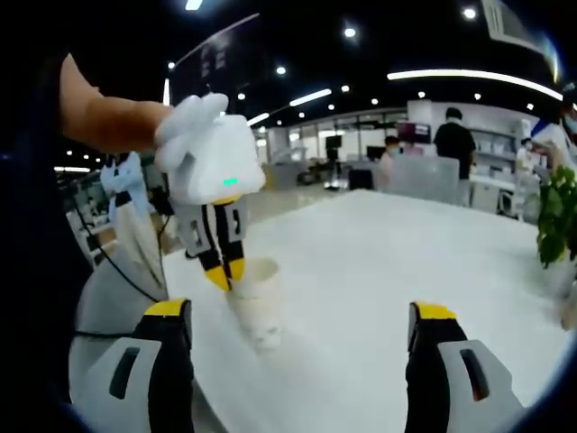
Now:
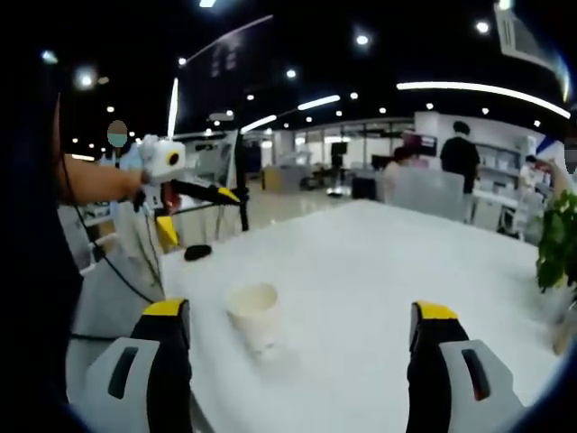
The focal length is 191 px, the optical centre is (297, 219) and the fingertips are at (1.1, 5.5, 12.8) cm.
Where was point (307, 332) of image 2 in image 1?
[310, 322]
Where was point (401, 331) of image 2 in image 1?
[402, 322]
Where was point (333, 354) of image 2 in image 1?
[336, 345]
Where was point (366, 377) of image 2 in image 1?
[369, 367]
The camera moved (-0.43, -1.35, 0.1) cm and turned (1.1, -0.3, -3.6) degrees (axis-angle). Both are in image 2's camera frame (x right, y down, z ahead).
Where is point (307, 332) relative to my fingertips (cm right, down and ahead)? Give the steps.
Match in image 1: (310, 322)
Lens distortion: too large to triangulate
Depth ~ 28.7 cm
Right of the camera ~ 1.7 cm
Down from the camera ~ 19.4 cm
Offset = (right, down, depth) - fingertips = (1.7, 19.4, 28.7) - (1.1, 5.5, 12.8) = (0.6, 13.9, 15.9) cm
Between the fingers? no
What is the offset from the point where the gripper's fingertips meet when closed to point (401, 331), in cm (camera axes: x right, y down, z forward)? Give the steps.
Match in image 1: (402, 322)
Lens distortion: too large to triangulate
Depth ~ 26.0 cm
Right of the camera ~ 18.5 cm
Down from the camera ~ 19.9 cm
Offset = (right, down, depth) - fingertips = (18.5, 19.9, 26.0) - (1.1, 5.5, 12.8) = (17.4, 14.4, 13.2) cm
Between the fingers? no
